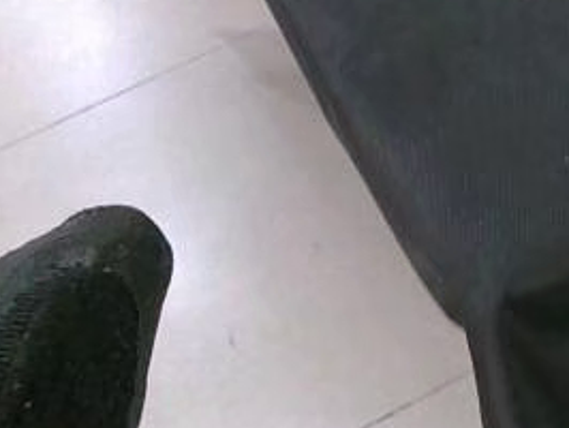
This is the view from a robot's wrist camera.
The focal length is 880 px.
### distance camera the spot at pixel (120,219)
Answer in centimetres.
Approx. 9.9cm

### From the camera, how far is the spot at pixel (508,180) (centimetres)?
Approx. 18.0cm

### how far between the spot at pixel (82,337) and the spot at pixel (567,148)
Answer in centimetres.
Approx. 12.8cm

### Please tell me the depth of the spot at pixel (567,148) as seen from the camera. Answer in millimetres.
Approx. 181mm

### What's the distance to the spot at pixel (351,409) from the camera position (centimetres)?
Approx. 88.0cm

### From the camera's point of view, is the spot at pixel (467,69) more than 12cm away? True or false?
True

